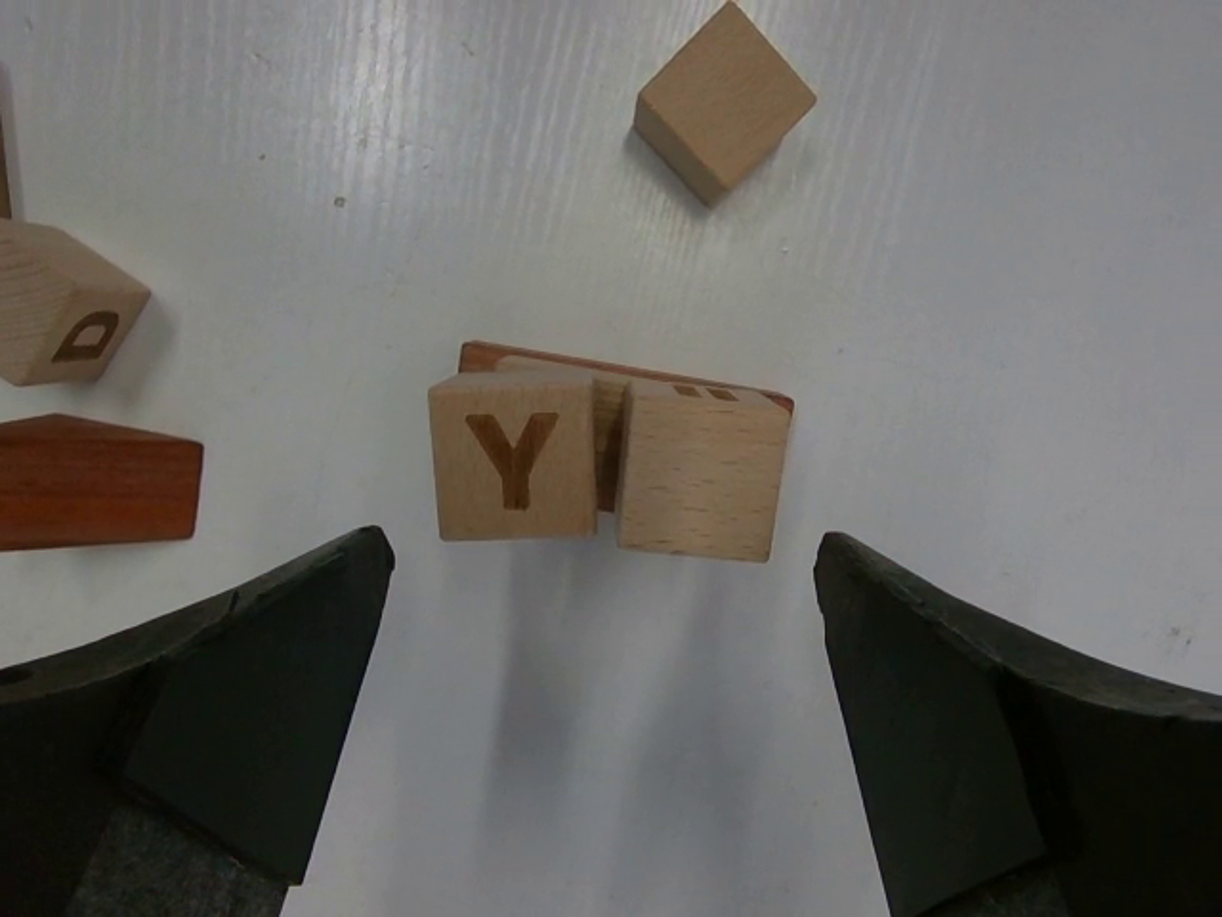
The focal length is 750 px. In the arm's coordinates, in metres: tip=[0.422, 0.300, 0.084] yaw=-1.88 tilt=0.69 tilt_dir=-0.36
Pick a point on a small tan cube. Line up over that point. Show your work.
Small tan cube: at (510, 430)
Spot straight below the gripper: (599, 547)
Error right in the image ≈ -0.016 m
Error up in the image ≈ 0.024 m
Image right, in the arm's axes = (cos(yaw), sin(yaw)) = (cos(-1.88), sin(-1.88)) = (-0.304, -0.953)
Image up, in the arm's axes = (-sin(yaw), cos(yaw)) = (0.953, -0.304)
Move = error right × image right + error up × image up = -0.016 × (-0.304, -0.953) + 0.024 × (0.953, -0.304) = (0.028, 0.008) m
New position = tip + move = (0.422, 0.300) + (0.028, 0.008) = (0.450, 0.308) m
Distance to move = √(0.028² + 0.008²) = 0.029 m
Lined up before the move (within 0.02 m)? 0.029 ≥ 0.02, so no
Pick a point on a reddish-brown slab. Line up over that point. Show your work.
Reddish-brown slab: at (83, 482)
Spot straight below the gripper: (599, 547)
Error right in the image ≈ -0.134 m
Error up in the image ≈ 0.002 m
Image right, in the arm's axes = (cos(yaw), sin(yaw)) = (cos(-1.88), sin(-1.88)) = (-0.304, -0.953)
Image up, in the arm's axes = (-sin(yaw), cos(yaw)) = (0.953, -0.304)
Move = error right × image right + error up × image up = -0.134 × (-0.304, -0.953) + 0.002 × (0.953, -0.304) = (0.043, 0.127) m
New position = tip + move = (0.422, 0.300) + (0.043, 0.127) = (0.465, 0.427) m
Distance to move = √(0.043² + 0.127²) = 0.134 m
Lined up before the move (within 0.02 m)? 0.134 ≥ 0.02, so no
